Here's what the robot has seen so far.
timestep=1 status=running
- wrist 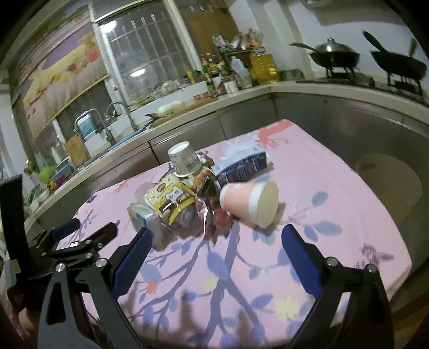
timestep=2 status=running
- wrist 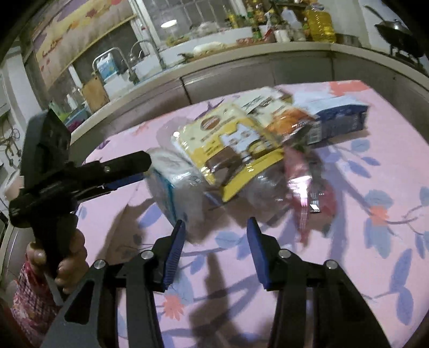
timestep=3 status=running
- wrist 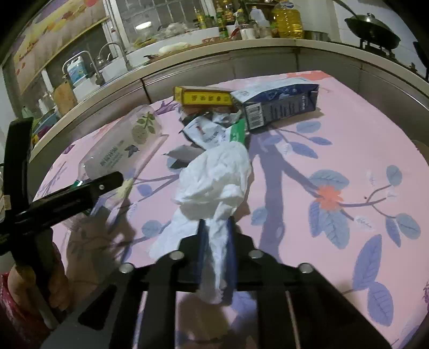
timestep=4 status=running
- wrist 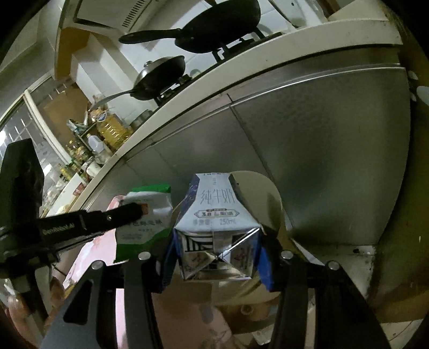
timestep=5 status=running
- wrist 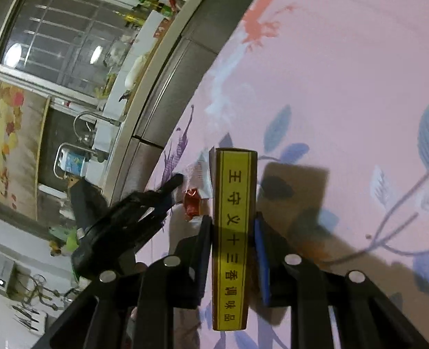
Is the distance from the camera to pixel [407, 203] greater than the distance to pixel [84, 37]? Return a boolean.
false
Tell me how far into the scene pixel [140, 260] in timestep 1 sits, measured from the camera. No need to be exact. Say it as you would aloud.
ninety-three millimetres
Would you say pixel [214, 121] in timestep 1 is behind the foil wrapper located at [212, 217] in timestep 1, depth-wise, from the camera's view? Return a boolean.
true
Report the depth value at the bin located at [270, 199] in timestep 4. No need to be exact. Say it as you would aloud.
one hundred ninety-two millimetres
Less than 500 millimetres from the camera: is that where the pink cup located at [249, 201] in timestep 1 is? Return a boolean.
true
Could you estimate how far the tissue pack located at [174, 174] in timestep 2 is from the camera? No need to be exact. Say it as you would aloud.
one hundred forty-one millimetres
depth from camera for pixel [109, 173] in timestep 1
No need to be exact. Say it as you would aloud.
seven hundred forty-nine millimetres
